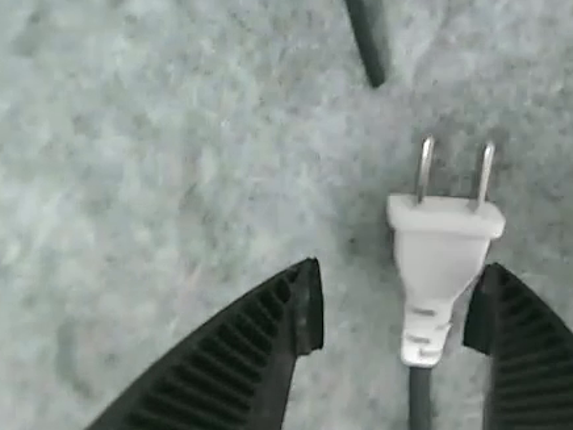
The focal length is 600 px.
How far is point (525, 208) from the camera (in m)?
0.148
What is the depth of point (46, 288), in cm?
14.2
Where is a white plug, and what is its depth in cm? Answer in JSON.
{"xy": [444, 234], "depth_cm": 13.7}
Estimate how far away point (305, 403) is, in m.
0.157
